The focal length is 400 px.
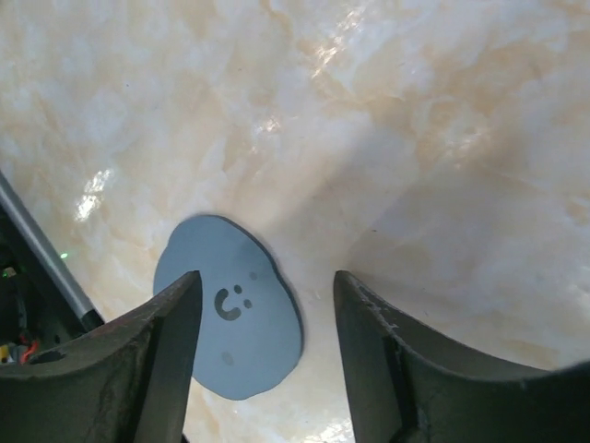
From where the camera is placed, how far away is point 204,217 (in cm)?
17.4

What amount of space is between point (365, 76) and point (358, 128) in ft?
0.055

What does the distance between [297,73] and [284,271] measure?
7.6 centimetres

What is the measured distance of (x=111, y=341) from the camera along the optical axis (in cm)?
8.1

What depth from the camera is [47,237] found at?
0.239 meters

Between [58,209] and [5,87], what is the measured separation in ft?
0.253

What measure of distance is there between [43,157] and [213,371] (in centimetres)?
15.4

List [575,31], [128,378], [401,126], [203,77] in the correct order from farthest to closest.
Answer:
[203,77]
[401,126]
[575,31]
[128,378]

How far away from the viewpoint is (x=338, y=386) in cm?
16.4

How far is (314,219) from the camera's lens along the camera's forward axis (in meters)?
0.151

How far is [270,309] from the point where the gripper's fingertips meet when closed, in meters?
0.026

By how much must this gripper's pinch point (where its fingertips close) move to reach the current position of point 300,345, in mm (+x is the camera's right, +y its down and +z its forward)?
(12, 30, 18)

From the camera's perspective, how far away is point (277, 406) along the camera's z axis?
18.2 cm

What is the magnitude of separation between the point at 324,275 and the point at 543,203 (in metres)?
0.076

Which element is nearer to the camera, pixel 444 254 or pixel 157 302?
pixel 157 302

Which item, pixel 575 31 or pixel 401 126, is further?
pixel 401 126

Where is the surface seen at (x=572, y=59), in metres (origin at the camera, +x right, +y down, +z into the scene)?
(0.072, -0.042, 0.106)

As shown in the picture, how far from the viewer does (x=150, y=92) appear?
0.571ft

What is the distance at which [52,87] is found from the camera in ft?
0.671

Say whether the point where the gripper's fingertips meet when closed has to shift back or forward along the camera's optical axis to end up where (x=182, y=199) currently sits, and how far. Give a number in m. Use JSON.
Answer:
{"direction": "forward", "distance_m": 0.031}

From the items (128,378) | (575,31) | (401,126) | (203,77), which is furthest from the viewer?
(203,77)

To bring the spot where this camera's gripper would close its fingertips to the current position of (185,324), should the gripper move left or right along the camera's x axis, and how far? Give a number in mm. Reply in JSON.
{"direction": "left", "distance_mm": 24}

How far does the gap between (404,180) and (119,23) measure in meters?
0.142

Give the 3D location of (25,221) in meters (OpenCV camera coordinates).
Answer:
(-0.172, 0.000, 0.245)

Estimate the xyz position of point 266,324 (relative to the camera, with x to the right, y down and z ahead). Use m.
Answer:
(-0.012, 0.045, 0.172)

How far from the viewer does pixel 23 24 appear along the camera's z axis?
20.4 centimetres

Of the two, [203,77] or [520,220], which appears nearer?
[520,220]
